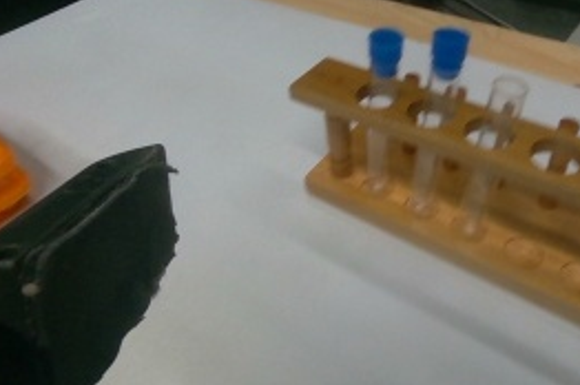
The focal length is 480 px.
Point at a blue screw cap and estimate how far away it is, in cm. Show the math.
Pixel: (452, 38)
Opposite edges: (450, 27), (450, 78)
Span in pixels = 78 − 27 = 51 px
True span ≈ 2.2 cm
Distance = focal length × true span / span in pixels = 480 × 2.2 / 51 = 20.7 cm
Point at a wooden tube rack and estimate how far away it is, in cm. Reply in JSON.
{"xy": [554, 251], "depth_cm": 25.1}
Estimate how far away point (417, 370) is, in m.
0.22
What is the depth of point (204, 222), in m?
0.30
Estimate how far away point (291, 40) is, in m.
0.46
